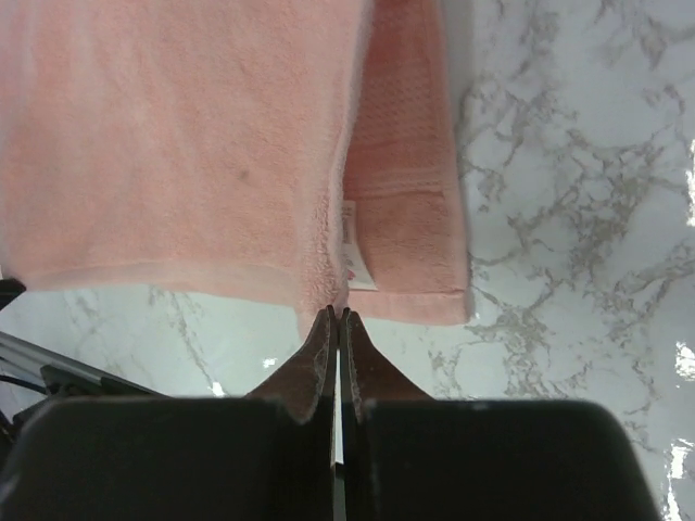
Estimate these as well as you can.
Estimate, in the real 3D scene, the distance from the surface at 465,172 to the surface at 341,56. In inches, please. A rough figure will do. around 3 in
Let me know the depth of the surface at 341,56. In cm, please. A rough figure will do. around 17 cm
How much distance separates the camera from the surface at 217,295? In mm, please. around 288 mm
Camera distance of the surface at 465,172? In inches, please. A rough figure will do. around 7 in
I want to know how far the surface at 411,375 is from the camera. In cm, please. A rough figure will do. around 22 cm
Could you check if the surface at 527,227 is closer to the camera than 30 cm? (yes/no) yes
